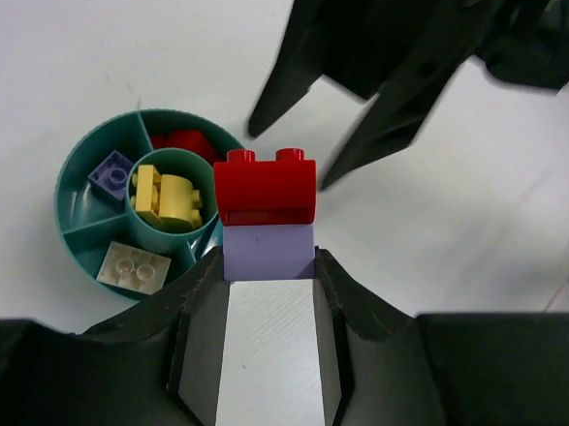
**Calculate the distance from the spot at (339, 312) to the red lego at (267, 187).**
roughly 5.0 centimeters

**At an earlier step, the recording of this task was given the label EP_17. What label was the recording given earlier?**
The recording was given the label EP_17.

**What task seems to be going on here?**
The gripper seems to be handling toy bricks near a divided container, perhaps to sort them.

**How far does the camera sit from the red lego at (267, 187)?**
roughly 12.0 centimeters

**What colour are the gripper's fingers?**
The gripper's fingers are black.

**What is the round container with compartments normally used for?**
It is normally used for keeping small items separated.

